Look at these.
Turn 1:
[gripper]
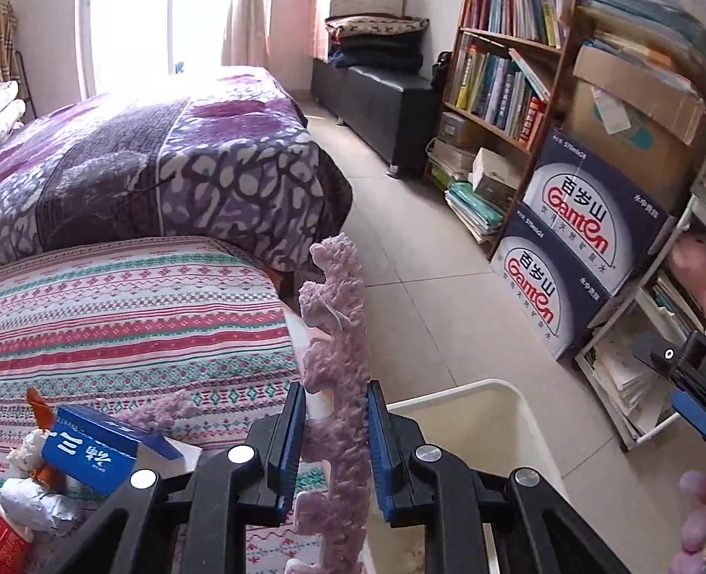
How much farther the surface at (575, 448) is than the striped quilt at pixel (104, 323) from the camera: 234 millimetres.
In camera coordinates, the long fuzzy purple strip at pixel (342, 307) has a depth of 129 millimetres.
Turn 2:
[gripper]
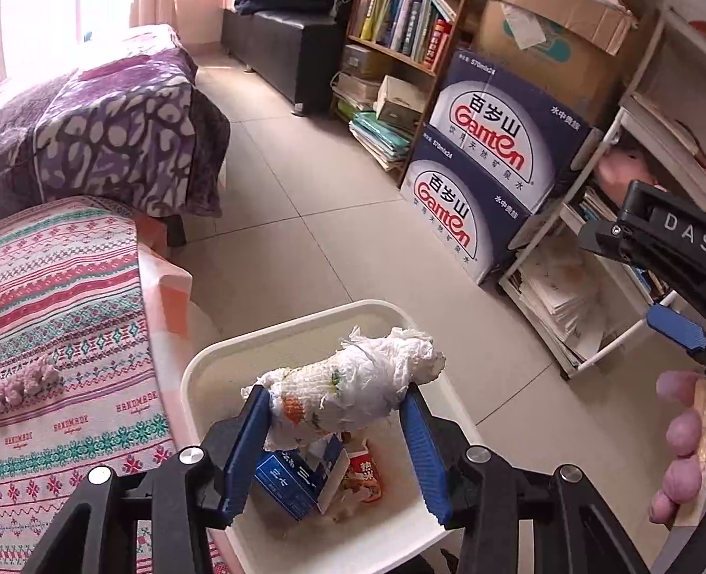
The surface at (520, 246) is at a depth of 663 millimetres.
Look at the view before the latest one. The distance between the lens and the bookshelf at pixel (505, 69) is 752 millimetres.
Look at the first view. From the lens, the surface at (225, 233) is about 498 millimetres away.
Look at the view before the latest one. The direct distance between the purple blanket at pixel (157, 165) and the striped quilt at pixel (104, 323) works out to 280 millimetres.
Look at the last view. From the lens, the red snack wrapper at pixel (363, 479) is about 390 millimetres away.
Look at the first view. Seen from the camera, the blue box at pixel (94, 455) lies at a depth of 166 millimetres.
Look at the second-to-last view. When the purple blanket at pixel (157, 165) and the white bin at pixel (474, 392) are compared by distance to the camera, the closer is the white bin.
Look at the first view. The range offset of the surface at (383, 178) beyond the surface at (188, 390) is 977 millimetres.
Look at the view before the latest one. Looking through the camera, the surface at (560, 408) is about 603 millimetres away.
